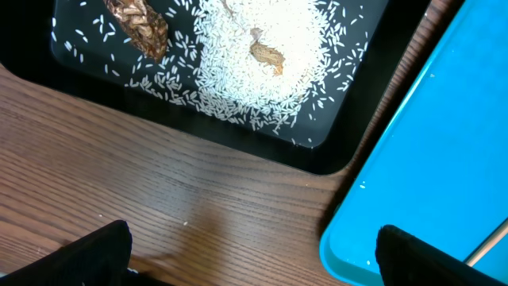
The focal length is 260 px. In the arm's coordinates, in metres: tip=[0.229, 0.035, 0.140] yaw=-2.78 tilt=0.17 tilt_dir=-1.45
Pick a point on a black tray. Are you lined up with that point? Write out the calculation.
Black tray: pixel (41, 63)
Where the gripper would land: (247, 141)
Gap right in the image: about -0.161 m
Gap up in the image: about 0.062 m
Image right, in the arm's axes = (cos(yaw), sin(yaw)) = (cos(-2.78), sin(-2.78)) = (-0.935, -0.354)
Image up, in the arm's axes = (-sin(yaw), cos(yaw)) = (0.354, -0.935)
Move = gap right * image right + gap up * image up = -0.161 * (-0.935, -0.354) + 0.062 * (0.354, -0.935) = (0.172, -0.001) m
Target = tip + move = (0.229, 0.035) + (0.172, -0.001) = (0.401, 0.034) m
Distance to move = sqrt(0.172^2 + (-0.001)^2) = 0.172 m
Lined up (within 0.02 m)? 0.172 >= 0.02, so no
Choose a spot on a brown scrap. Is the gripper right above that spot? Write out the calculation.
Brown scrap: pixel (144, 25)
Where the gripper would land: (247, 141)
Gap right in the image: about -0.074 m
Gap up in the image: about 0.088 m
Image right, in the arm's axes = (cos(yaw), sin(yaw)) = (cos(-2.78), sin(-2.78)) = (-0.935, -0.354)
Image up, in the arm's axes = (-sin(yaw), cos(yaw)) = (0.354, -0.935)
Move = gap right * image right + gap up * image up = -0.074 * (-0.935, -0.354) + 0.088 * (0.354, -0.935) = (0.100, -0.056) m
Target = tip + move = (0.229, 0.035) + (0.100, -0.056) = (0.329, -0.021) m
Distance to move = sqrt(0.100^2 + (-0.056)^2) = 0.115 m
Lined up (within 0.02 m)? 0.115 >= 0.02, so no
